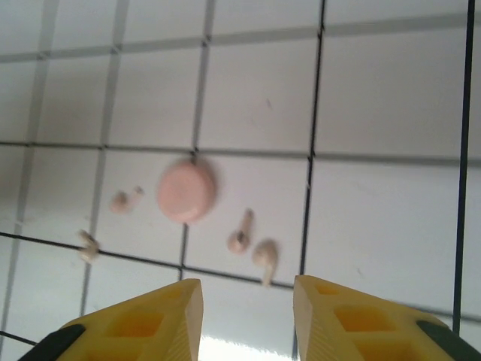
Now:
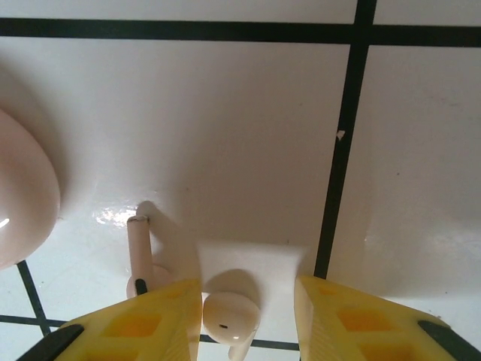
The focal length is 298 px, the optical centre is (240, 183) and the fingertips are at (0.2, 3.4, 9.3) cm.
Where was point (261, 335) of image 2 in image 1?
[278, 275]
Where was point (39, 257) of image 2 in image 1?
[195, 227]
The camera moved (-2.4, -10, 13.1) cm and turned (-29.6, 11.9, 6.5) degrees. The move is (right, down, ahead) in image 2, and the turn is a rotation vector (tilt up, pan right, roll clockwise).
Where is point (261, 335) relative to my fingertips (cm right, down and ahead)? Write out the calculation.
In image 1: (278, 275)
Lens distortion: small
With the camera's turn undone = (278, 275) rotated by (29.6, -11.9, -6.5) degrees = (216, 116)
Disparity in y = 116 − 335 = -219 px
Pixels from centre = 116 − 183 = -67 px
Depth = (focal length × move down − pixels from centre × move ahead) / disparity = (298 × (-10) − (-67) × 13.1) / (-219) = (-2980 − (-877.7)) / (-219) = -2102.3 / (-219) = 9.6 cm
Right of the camera = (x − centre x) × depth / focal length = (261 − 240) × 9.6 / 298 = 0.7 cm
Down from the camera = (y − centre y) × depth / focal length = (335 − 183) × 9.6 / 298 = 4.9 cm
From the fingertips = (right, down, depth) − fingertips = (0.7, 4.9, 9.6) − (0.2, 3.4, 9.3) = (0.5, 1.5, 0.3) cm
Would the fingertips close on that exact spot? maybe
